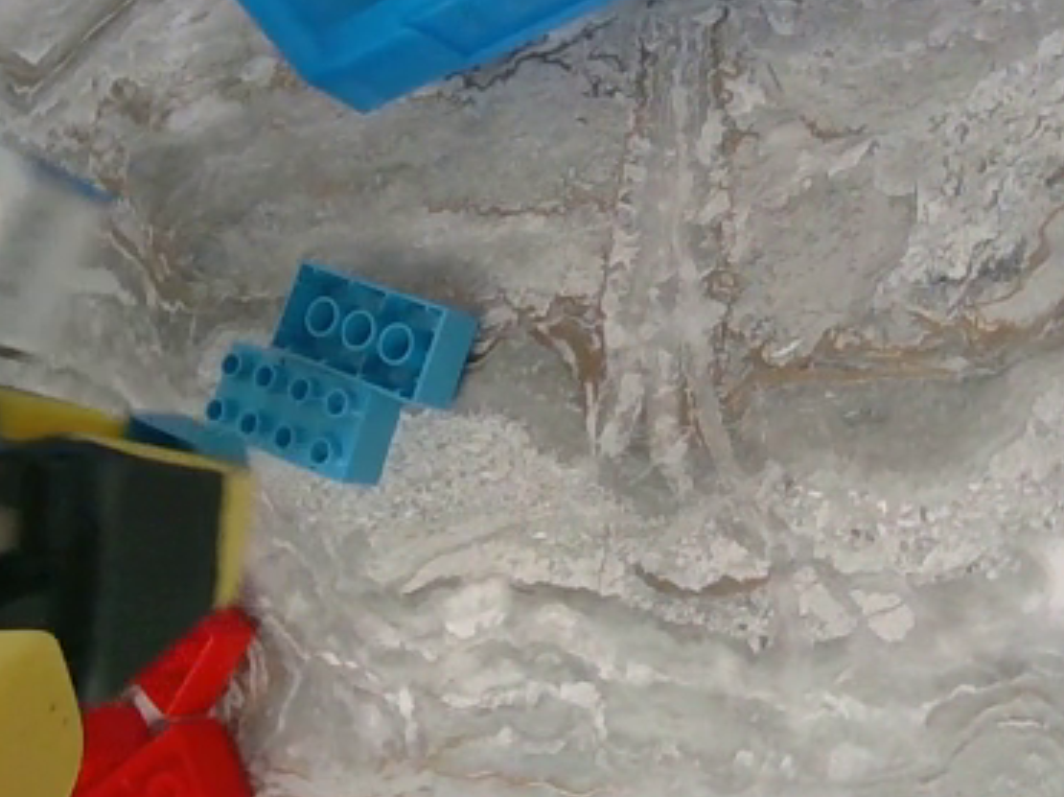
(1) Determine whether the light blue plastic brick at (406, 346) is narrower than 6 cm. (yes/no)
Solution: Yes.
(2) Distance of the light blue plastic brick at (406, 346) from the lens (centimetres)? Just the number.
Solution: 36.0
